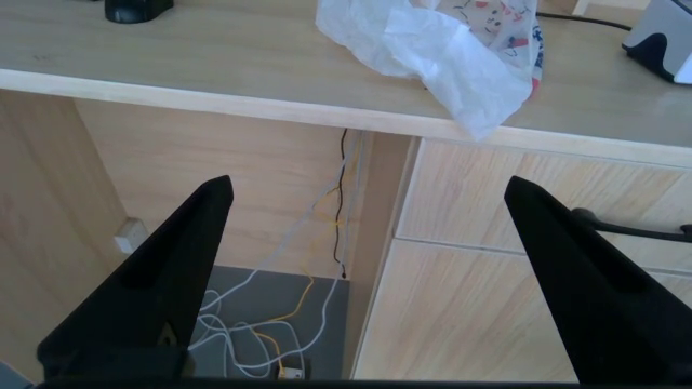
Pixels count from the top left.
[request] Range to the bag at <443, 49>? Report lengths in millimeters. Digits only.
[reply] 242
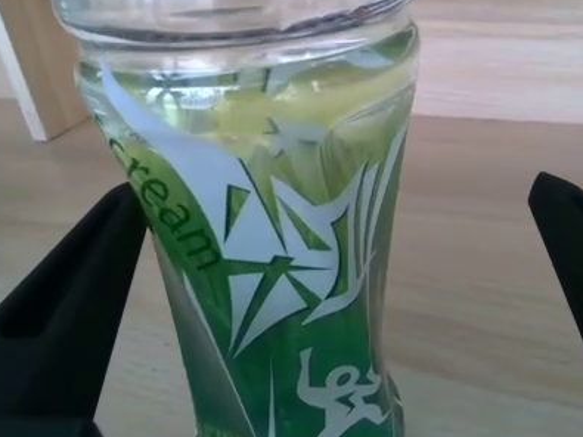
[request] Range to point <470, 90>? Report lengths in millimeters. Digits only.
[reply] 391
